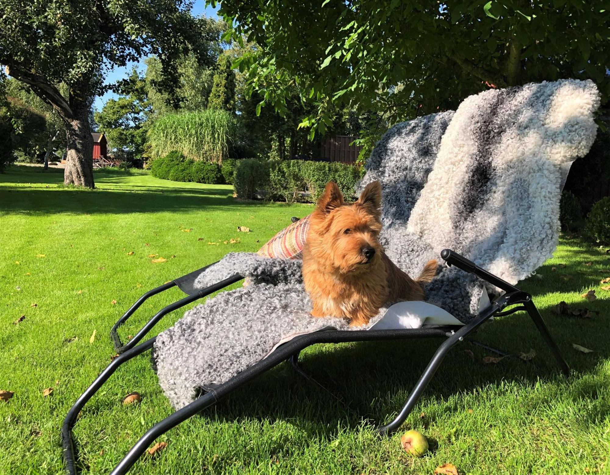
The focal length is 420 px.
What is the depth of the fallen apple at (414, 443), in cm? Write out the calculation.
Edge pixels: (400, 443), (428, 443)
Physical size ≈ 14.7 cm
Apparent size = 428 − 400 = 28 px
Distance = focal length × physical size ÷ apparent size = 420 × 14.7 ÷ 28 = 220.5 cm
